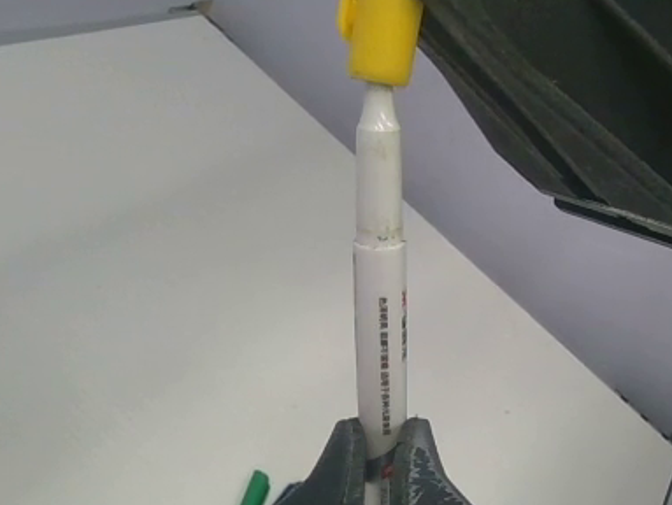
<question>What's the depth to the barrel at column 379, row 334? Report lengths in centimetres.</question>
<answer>Approx. 12.5 centimetres</answer>
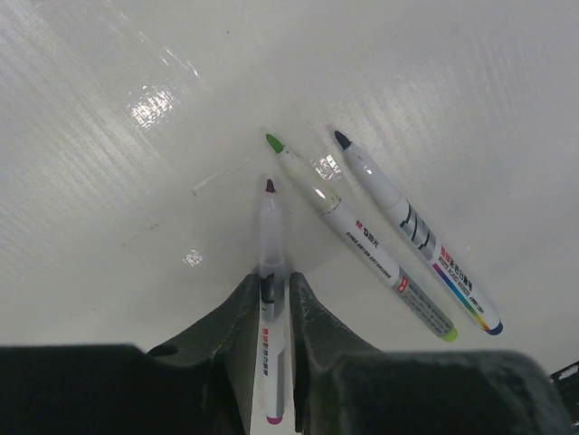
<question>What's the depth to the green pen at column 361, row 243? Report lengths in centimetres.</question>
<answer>Approx. 14.2 centimetres</answer>
